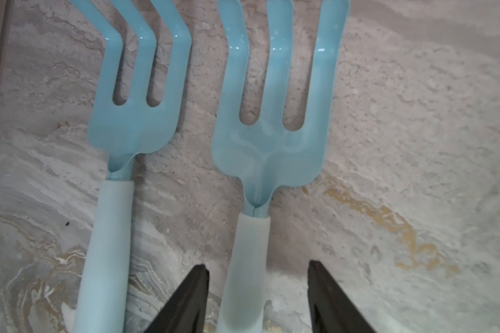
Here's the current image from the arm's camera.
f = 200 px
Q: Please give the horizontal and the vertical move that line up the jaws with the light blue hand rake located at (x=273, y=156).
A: I'd say 9 mm right and 35 mm up.
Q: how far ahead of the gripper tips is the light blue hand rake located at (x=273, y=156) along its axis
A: Roughly 41 mm ahead of the tips.
